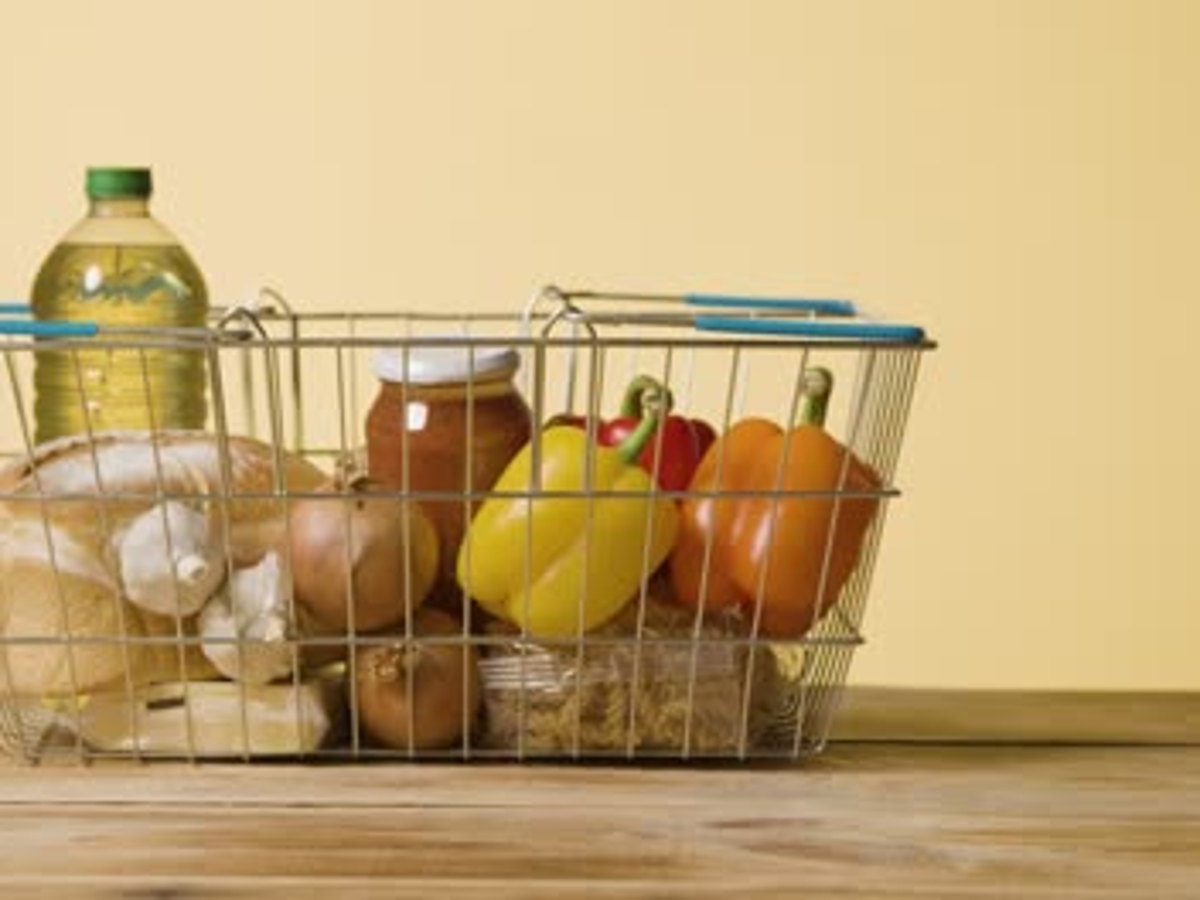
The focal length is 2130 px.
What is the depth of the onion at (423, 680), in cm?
98.2
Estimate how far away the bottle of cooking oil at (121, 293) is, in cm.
119.3
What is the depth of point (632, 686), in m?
0.984
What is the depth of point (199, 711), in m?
0.995
